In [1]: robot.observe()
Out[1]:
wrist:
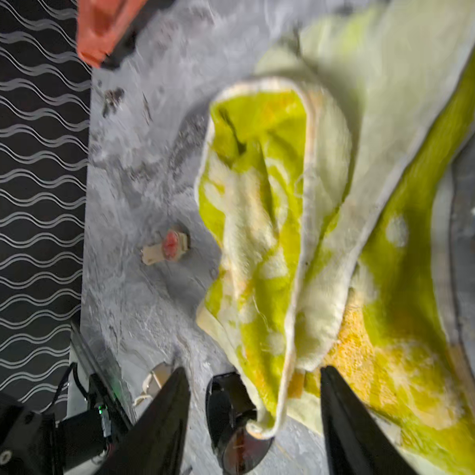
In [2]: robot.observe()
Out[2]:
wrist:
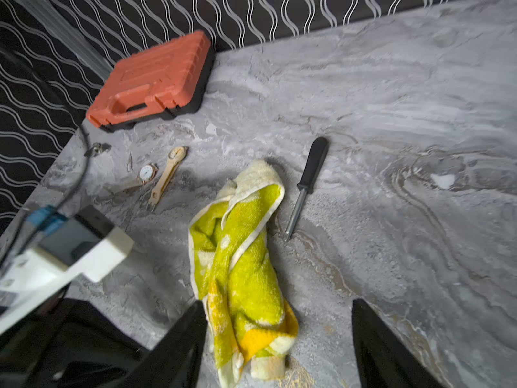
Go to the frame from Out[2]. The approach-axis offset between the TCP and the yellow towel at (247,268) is 106 millimetres.
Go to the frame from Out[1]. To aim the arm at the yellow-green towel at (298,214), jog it 23 millimetres to the right and 28 millimetres up.
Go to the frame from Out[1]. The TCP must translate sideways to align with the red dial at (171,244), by 91 millimetres to the left.
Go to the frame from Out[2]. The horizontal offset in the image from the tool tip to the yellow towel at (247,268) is 35 millimetres to the left.
